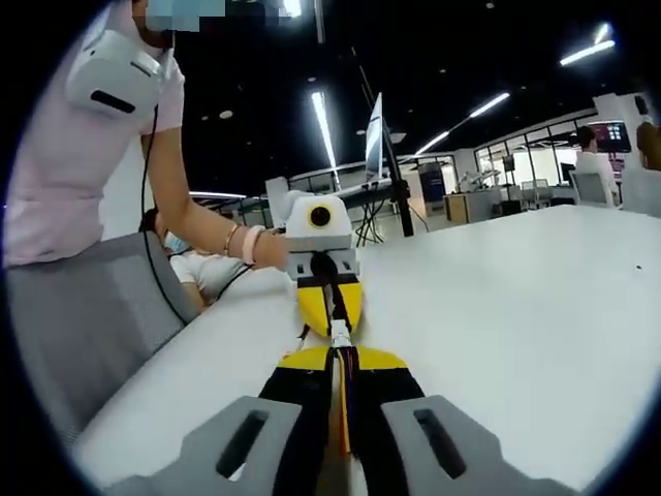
1. Please compute the straight-line distance between the surface at (x=328, y=133) and the surface at (x=203, y=365). Report lengths in centimetres.
453.2
2. Depth order question: does the surface at (x=453, y=324) come after the surface at (x=480, y=203) going away from the camera?
No.
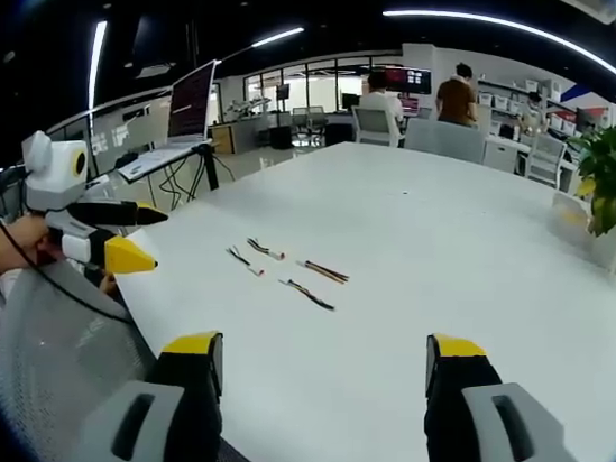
3. Please compute the straight-line distance between the surface at (x=398, y=230) and the surface at (x=506, y=120). Report lengths in centimetres.
518.5
4. Depth order question: does the surface at (x=283, y=257) come after the surface at (x=227, y=164) going away from the camera?
No.
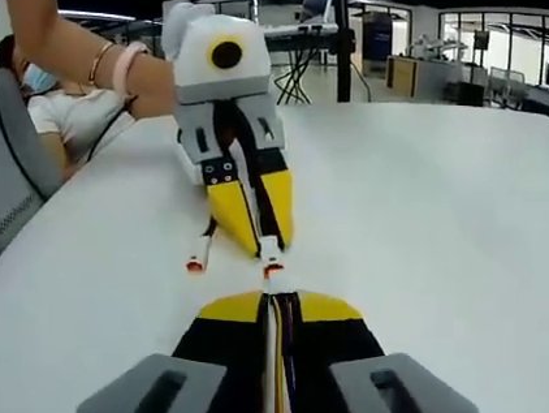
5. Please compute the straight-line distance between the surface at (x=429, y=209) and the surface at (x=225, y=314). Report lengths in centimetres.
17.4
6. Depth order question: does the surface at (x=225, y=314) come after the surface at (x=87, y=266) going away from the camera?
No.
